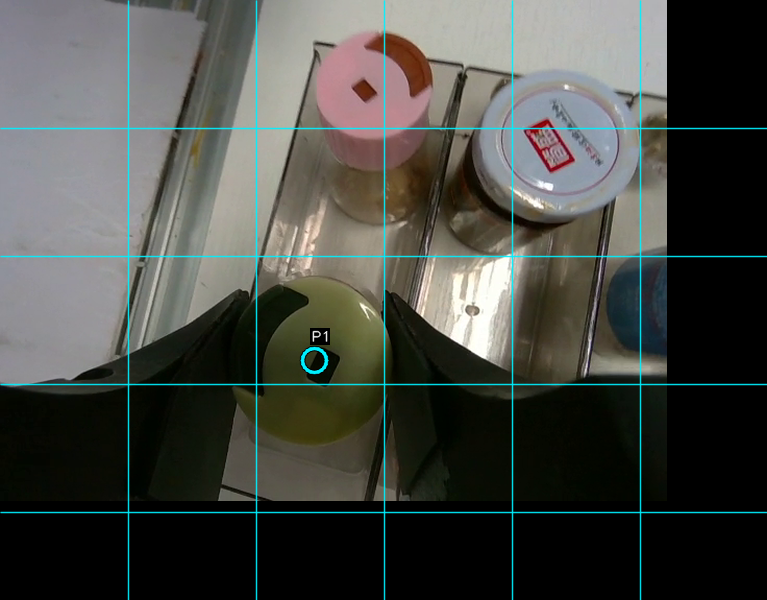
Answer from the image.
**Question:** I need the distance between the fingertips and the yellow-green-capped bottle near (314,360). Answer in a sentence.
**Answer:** The straight-line distance between the gripper tips and the yellow-green-capped bottle near (314,360) is 0.040 m.

